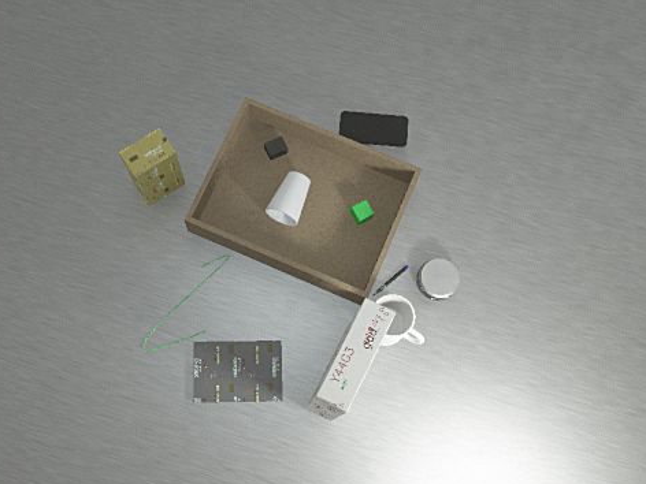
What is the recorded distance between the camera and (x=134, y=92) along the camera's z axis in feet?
5.215

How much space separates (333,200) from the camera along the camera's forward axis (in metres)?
1.548

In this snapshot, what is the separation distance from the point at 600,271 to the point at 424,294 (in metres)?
0.377

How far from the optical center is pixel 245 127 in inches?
62.27

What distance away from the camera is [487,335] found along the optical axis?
4.896 ft

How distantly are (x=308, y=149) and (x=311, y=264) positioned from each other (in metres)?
0.259

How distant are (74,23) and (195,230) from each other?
0.583 m

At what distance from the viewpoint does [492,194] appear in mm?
1583

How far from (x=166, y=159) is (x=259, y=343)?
0.410 m

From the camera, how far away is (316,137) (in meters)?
1.540

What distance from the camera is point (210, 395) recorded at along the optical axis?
1.402 meters

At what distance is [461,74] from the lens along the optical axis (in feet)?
5.452

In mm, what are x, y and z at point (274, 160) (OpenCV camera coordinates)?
(-107, -176, 1564)

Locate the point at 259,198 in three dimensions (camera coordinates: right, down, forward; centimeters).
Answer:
(-13.7, -9.2, 153.6)

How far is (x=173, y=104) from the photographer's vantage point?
158.8cm

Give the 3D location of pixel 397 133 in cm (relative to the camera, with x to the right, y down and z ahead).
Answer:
(16.1, -23.7, 159.9)
